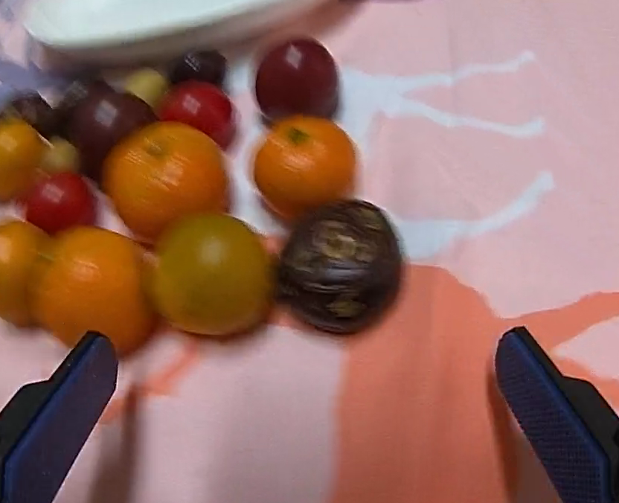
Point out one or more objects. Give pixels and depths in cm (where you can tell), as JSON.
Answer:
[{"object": "water chestnut", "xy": [341, 265]}, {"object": "greenish-yellow fruit", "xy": [211, 274], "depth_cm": 12.4}]

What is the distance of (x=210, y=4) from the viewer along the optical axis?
0.875 ft

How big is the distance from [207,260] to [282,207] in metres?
0.038

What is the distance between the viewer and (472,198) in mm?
159

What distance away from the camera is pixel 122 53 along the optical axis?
210 millimetres

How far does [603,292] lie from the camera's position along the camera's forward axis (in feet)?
0.427

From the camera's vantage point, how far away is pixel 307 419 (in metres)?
0.125

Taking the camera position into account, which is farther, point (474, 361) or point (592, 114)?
point (592, 114)

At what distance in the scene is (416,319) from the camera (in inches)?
5.39

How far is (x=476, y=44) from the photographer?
21.4cm

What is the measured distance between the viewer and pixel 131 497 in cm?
11.4

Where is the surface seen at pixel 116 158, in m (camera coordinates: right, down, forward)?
(-0.070, -0.032, 0.153)

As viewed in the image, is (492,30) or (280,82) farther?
(492,30)

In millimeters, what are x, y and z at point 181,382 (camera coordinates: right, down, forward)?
(-39, 41, 133)

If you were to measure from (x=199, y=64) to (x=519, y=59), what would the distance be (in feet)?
0.525

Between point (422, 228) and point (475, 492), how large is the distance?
89 mm

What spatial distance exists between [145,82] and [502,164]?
164 mm

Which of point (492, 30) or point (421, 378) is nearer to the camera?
point (421, 378)
